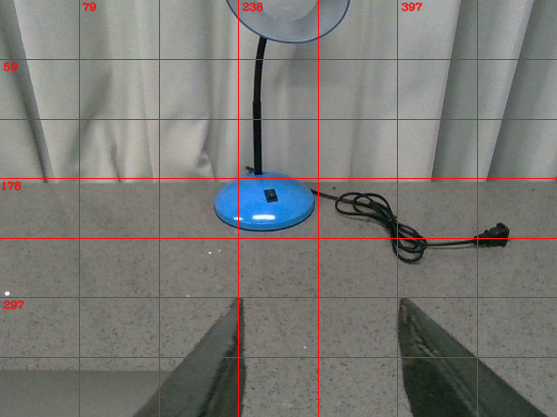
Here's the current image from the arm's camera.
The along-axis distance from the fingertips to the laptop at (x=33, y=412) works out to 12.9cm.
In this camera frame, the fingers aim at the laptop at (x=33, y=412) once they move down.
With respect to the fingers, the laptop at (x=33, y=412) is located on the left.
